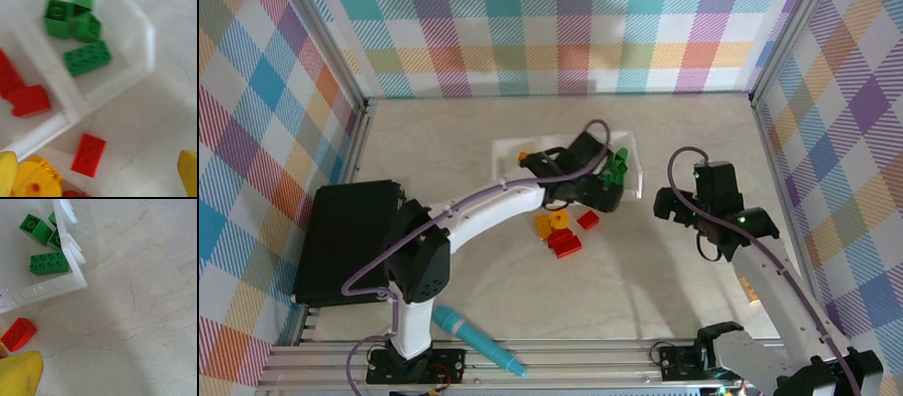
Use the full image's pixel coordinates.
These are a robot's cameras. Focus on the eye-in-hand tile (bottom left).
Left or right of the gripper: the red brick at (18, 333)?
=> Left.
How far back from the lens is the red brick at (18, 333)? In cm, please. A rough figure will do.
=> 26 centimeters.
